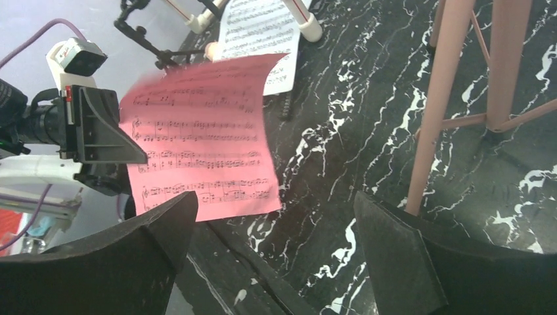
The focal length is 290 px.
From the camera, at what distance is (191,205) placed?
14.3 cm

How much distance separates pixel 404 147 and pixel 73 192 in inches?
37.51

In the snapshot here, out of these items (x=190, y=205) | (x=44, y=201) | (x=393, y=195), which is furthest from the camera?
(x=44, y=201)

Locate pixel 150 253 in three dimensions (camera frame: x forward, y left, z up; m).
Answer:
(0.096, 0.044, -0.032)

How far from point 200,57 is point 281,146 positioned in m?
0.413

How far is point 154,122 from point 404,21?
406 mm

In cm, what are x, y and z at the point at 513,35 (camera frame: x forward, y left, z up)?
(19.1, -16.0, 8.5)

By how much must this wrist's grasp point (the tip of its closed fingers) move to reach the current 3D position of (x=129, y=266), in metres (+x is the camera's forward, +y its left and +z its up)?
(-0.067, 0.042, -0.012)

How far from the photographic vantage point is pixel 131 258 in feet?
0.272

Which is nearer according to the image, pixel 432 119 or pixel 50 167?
pixel 432 119

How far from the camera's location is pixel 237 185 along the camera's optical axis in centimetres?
40.8

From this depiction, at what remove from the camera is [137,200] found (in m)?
0.383

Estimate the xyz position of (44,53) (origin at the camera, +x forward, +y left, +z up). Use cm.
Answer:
(69.4, 57.8, 26.4)

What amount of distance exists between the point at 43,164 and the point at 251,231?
420 millimetres

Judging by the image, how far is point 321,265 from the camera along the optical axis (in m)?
0.384

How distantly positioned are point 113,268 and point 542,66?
17.58 inches

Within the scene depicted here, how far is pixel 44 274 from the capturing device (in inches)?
2.08

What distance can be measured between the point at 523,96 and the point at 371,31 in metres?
0.241

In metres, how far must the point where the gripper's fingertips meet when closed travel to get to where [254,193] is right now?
0.270

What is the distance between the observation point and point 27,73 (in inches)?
27.14

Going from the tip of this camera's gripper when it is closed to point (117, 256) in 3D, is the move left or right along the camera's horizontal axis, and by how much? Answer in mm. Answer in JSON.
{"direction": "left", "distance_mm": 42}

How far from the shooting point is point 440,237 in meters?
0.082

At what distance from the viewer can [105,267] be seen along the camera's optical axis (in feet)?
0.232

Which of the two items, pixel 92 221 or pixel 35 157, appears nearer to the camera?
pixel 35 157

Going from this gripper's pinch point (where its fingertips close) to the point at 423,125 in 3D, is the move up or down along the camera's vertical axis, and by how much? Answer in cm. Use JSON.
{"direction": "up", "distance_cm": 4.6}

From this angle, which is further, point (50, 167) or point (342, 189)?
point (50, 167)

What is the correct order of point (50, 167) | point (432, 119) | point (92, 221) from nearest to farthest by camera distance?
point (432, 119) → point (50, 167) → point (92, 221)
